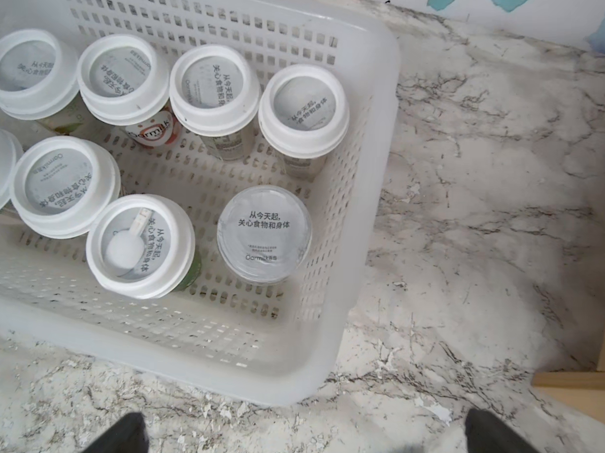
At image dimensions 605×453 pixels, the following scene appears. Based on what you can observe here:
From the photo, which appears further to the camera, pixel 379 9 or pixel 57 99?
pixel 379 9

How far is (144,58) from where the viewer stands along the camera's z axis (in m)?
0.271

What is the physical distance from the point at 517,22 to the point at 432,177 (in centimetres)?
21.4

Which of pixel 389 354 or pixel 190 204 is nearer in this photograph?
pixel 389 354

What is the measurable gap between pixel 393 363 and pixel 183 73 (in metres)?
0.282

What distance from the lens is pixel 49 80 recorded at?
25.5cm

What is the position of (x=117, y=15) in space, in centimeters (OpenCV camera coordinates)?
(-16.7, -17.6, 30.7)

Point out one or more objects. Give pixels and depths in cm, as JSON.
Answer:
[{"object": "eight small round yogurt jars", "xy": [215, 90], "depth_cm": 26.4}]

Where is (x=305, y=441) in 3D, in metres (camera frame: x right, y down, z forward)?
(0.003, 0.165, 0.263)

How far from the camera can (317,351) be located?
0.187 metres

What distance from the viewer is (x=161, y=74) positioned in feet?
0.874

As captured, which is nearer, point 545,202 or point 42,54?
point 42,54

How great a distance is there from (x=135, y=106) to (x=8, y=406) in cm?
25.5

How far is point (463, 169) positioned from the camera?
340mm

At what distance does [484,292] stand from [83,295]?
33.5 centimetres

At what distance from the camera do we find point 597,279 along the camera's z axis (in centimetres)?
30.8

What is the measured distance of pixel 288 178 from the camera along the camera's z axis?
0.326 meters

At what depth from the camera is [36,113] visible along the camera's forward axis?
0.263 metres
